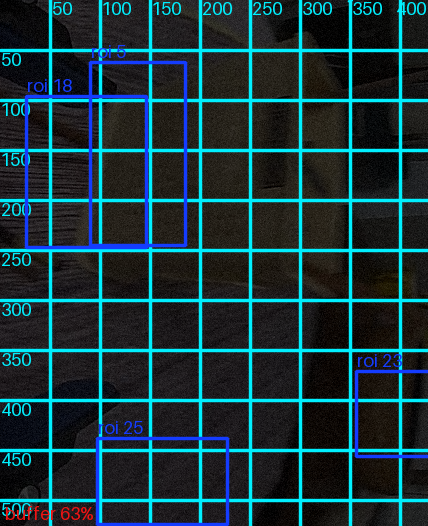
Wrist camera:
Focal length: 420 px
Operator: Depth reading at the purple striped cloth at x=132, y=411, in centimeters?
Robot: 30.8 cm
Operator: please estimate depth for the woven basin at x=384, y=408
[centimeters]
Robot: 66.3 cm
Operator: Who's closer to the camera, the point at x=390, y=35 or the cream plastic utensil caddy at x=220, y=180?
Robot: the cream plastic utensil caddy at x=220, y=180
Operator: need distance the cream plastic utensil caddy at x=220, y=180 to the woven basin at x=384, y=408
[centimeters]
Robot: 61.8 cm
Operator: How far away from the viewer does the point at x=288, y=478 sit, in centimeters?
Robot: 65.3 cm
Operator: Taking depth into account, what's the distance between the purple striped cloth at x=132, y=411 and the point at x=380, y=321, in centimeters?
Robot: 86.9 cm
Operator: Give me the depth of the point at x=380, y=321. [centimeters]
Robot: 102.1 cm
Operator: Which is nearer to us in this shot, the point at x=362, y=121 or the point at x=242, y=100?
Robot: the point at x=242, y=100
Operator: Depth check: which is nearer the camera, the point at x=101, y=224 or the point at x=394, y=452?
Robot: the point at x=101, y=224
